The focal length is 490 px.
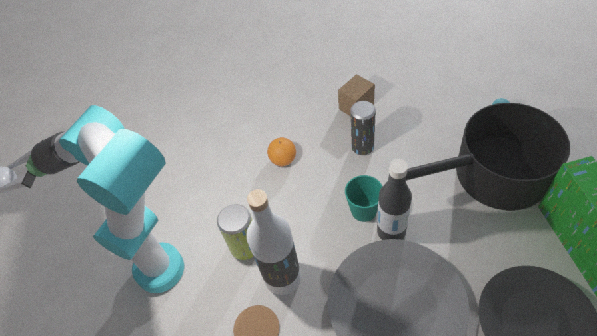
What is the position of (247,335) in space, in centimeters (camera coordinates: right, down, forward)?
(-9.6, 31.4, 91.1)

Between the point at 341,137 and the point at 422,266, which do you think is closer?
the point at 422,266

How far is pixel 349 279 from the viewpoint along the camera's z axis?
0.947 m

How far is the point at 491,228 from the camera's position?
0.990m

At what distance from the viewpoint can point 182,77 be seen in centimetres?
134.7

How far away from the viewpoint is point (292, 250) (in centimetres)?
84.9

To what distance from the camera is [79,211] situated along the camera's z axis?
1120mm

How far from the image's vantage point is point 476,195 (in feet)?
3.337

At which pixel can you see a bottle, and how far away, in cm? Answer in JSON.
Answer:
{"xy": [272, 246], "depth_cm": 79.7}

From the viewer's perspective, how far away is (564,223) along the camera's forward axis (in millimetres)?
930

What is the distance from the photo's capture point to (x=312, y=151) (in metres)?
1.152

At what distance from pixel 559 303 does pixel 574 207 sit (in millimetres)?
176

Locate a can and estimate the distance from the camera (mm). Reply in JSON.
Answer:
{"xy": [362, 127], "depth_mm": 1044}

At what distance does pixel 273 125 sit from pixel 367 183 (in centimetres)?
31.6

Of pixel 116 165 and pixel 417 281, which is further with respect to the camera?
pixel 417 281

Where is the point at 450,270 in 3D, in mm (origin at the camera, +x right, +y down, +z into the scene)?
(291, 195, 928)

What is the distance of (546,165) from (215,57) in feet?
2.939

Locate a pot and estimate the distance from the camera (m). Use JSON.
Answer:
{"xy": [507, 154], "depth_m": 1.085}

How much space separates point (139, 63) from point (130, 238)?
733mm

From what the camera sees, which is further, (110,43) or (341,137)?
(110,43)
